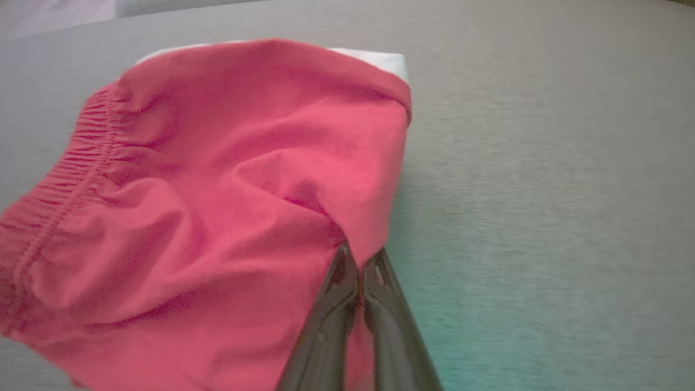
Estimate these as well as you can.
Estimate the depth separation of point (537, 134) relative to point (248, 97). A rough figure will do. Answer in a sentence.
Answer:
The depth gap between point (248, 97) and the farther point (537, 134) is 5 cm.
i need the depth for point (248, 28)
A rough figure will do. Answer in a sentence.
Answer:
Point (248, 28) has a depth from the camera of 29 cm.
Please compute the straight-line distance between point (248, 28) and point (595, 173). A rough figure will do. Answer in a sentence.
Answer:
Between point (248, 28) and point (595, 173), the distance is 30 cm.
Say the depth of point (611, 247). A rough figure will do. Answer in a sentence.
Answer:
Point (611, 247) lies at roughly 14 cm from the camera.
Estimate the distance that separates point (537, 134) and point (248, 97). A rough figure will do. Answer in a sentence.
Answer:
Going straight from point (537, 134) to point (248, 97) covers 17 cm.
